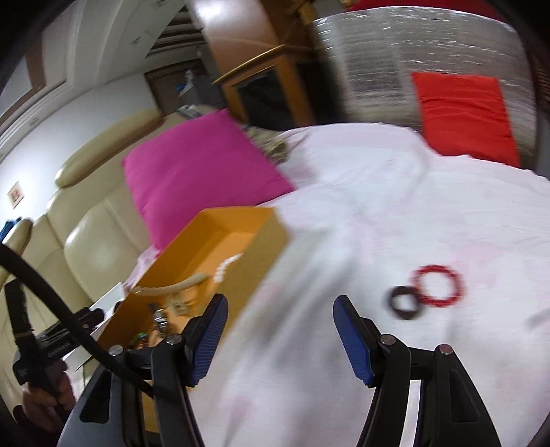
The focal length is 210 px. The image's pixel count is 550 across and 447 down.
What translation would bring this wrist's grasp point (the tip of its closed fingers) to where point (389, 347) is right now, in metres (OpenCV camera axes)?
(0.042, 0.005, -0.063)

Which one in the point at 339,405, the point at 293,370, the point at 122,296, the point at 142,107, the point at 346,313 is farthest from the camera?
the point at 142,107

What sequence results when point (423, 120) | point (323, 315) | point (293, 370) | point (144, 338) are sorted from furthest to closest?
point (423, 120), point (144, 338), point (323, 315), point (293, 370)

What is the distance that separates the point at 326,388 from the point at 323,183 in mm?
459

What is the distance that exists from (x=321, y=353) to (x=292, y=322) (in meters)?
0.052

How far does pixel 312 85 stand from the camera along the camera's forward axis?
74.1 cm

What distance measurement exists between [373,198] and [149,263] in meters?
0.536

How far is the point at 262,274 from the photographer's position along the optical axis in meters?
0.287

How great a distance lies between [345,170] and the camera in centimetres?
49.8

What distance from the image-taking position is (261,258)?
284 mm

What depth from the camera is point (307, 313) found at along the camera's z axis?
0.229 m

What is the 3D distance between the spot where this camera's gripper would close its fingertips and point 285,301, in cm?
12.7

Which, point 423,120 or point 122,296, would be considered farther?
point 423,120

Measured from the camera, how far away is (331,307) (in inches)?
8.81

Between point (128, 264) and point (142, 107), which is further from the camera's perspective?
point (142, 107)

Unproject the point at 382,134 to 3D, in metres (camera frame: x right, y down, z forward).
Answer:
(0.283, -0.290, 0.470)

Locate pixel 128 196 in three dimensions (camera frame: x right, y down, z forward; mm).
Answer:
(-444, -132, 498)

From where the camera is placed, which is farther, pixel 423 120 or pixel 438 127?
pixel 423 120

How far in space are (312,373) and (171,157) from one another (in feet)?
1.722

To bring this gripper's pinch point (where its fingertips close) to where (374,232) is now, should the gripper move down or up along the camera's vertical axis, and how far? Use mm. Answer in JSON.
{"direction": "up", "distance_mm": 49}

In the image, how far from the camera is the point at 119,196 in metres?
0.491

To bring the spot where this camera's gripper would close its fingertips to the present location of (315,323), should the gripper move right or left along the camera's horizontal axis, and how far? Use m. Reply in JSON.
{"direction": "right", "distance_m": 0.040}

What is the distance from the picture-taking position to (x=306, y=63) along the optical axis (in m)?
0.680

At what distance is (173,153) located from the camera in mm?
449

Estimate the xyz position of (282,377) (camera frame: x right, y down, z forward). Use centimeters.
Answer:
(0.4, 13.4, 17.8)

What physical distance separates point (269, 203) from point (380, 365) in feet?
1.470

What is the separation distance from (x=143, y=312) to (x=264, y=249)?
10.42 inches
